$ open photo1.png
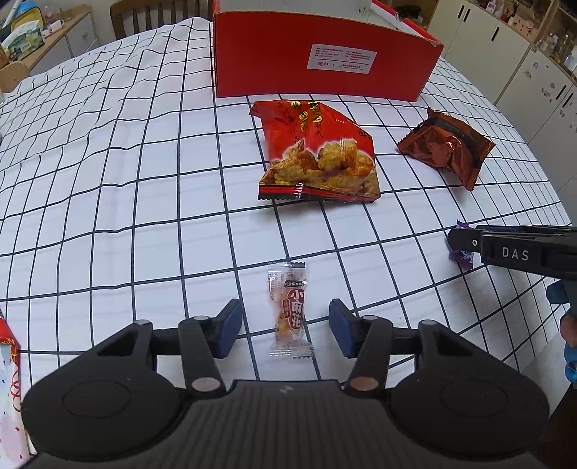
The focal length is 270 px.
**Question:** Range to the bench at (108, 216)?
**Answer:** 18.9 cm, roughly.

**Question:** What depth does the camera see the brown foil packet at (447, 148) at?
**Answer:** 22.5 cm or so.

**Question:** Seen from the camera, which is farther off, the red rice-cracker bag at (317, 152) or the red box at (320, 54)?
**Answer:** The red box, I'd say.

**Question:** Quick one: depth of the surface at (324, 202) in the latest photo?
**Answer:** Somewhere near 22.0 cm.

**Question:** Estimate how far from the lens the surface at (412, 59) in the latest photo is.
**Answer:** Maybe 25.0 cm.

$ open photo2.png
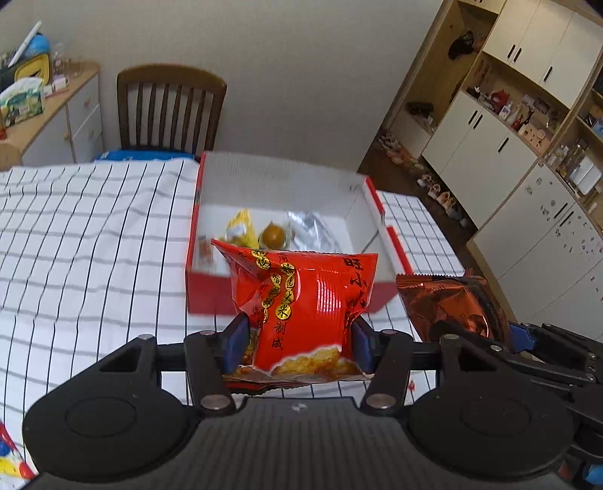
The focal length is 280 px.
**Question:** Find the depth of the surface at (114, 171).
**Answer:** About 43.9 cm.

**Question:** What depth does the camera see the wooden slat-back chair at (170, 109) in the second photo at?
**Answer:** Roughly 93.0 cm.

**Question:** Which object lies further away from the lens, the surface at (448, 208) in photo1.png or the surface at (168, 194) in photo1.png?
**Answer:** The surface at (448, 208) in photo1.png is the more distant one.

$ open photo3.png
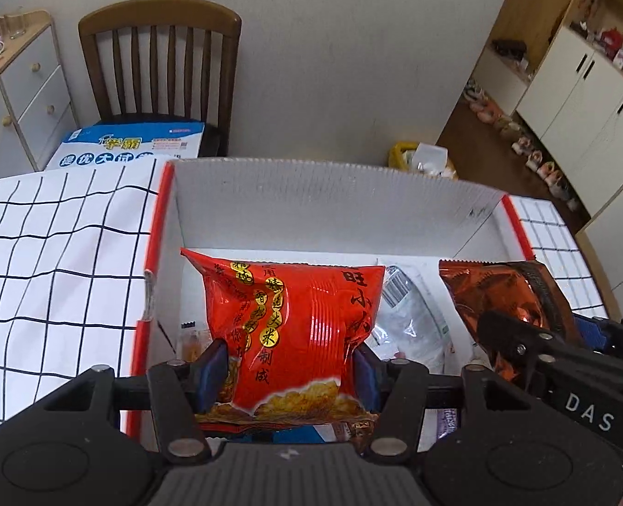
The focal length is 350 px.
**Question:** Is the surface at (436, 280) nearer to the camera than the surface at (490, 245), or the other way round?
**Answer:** It looks like the surface at (490, 245) is nearer.

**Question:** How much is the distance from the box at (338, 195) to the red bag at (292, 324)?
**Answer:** approx 15.9 cm

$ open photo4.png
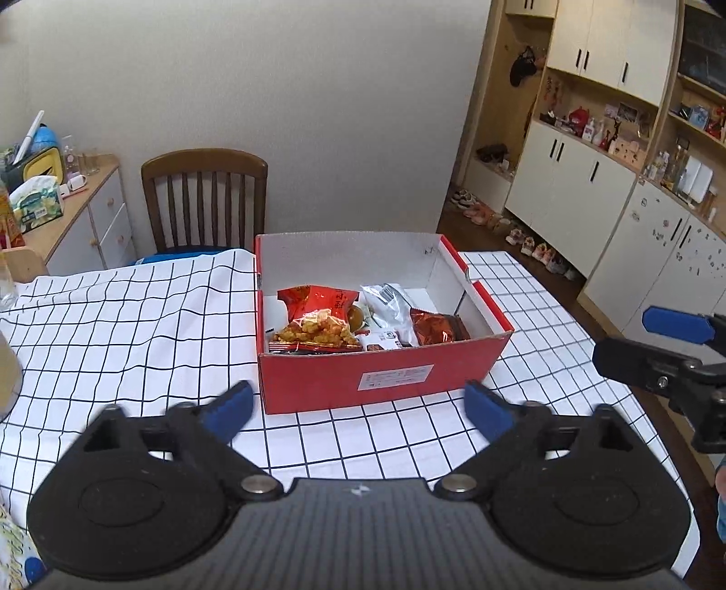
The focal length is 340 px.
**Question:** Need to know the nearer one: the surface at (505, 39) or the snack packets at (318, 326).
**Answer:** It's the snack packets at (318, 326).

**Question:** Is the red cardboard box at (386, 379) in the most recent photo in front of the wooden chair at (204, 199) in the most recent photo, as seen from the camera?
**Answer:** yes

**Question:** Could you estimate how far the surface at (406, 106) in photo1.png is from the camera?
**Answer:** Its depth is about 31.4 cm.

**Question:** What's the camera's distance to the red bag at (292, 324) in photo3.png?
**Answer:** Looks like 12.1 cm.

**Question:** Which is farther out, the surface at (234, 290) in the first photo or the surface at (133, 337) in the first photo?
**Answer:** The surface at (234, 290) in the first photo lies farther out.

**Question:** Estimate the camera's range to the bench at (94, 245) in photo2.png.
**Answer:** 34.0 cm from the camera.

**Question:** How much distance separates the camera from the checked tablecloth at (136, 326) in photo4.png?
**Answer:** The checked tablecloth at (136, 326) in photo4.png sits about 41.0 cm away.

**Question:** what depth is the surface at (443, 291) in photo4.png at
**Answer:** The camera is 51.0 cm from the surface at (443, 291) in photo4.png.

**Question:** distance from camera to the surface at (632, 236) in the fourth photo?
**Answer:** 150.0 cm from the camera.

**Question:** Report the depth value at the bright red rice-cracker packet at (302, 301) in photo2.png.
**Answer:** Somewhere near 12.4 cm.

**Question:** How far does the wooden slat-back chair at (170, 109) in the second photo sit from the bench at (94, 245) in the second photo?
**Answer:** About 83.3 cm.

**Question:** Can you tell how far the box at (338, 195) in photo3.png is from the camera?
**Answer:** Estimated at 26.1 cm.

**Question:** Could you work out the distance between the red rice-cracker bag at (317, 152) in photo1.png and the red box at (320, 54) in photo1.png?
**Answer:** Looks like 15.5 cm.

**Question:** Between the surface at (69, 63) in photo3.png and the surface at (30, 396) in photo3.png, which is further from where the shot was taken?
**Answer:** The surface at (69, 63) in photo3.png.

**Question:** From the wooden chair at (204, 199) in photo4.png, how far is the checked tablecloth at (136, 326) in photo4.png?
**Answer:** About 78.5 cm.

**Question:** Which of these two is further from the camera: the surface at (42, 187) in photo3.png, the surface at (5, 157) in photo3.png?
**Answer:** The surface at (5, 157) in photo3.png, it's more distant.

